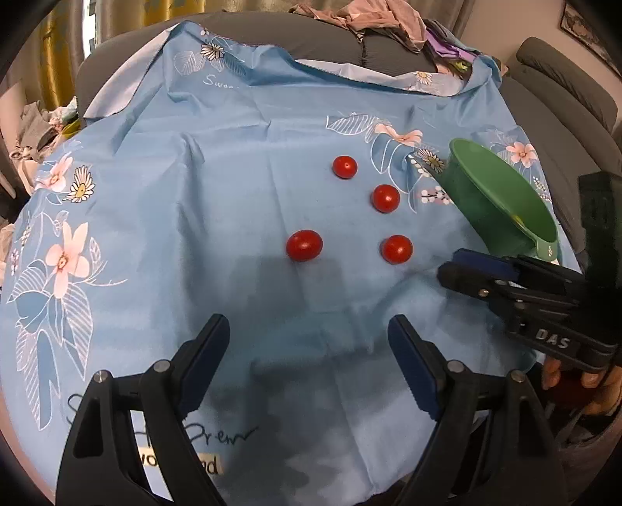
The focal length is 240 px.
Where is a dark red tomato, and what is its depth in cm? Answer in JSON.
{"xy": [303, 246], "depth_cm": 18.9}
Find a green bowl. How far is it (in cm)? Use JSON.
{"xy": [502, 206], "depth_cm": 17.9}
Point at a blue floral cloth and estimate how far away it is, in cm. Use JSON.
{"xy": [160, 220], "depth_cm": 17.9}
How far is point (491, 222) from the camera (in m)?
0.200
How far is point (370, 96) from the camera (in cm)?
47.3
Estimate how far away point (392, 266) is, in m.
0.211
